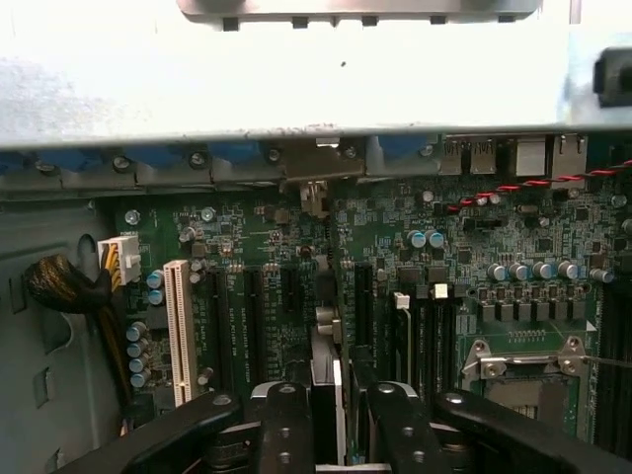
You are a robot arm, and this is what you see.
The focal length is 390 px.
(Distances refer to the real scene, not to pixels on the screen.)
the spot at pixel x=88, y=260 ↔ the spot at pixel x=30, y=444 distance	3 inches
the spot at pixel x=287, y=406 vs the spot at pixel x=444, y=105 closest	the spot at pixel x=444, y=105
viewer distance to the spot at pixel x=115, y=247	8 inches
